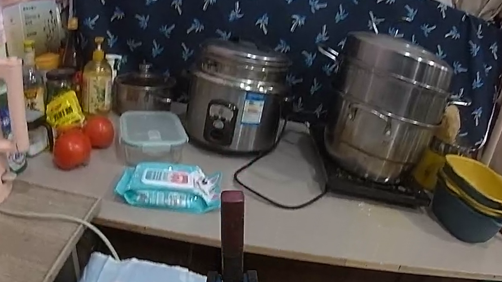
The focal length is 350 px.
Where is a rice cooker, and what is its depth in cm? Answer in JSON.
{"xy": [238, 83], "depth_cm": 75.1}
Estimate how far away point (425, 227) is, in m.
0.725
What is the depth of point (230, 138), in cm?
80.7
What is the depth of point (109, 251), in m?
0.617
